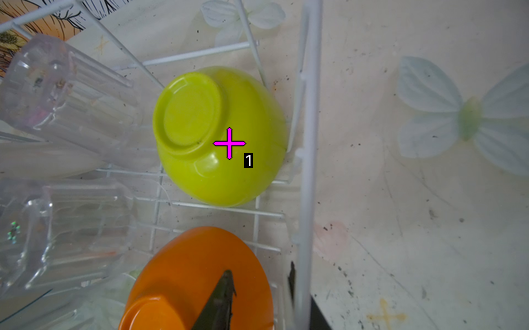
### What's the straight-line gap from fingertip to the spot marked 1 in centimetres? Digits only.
7.1

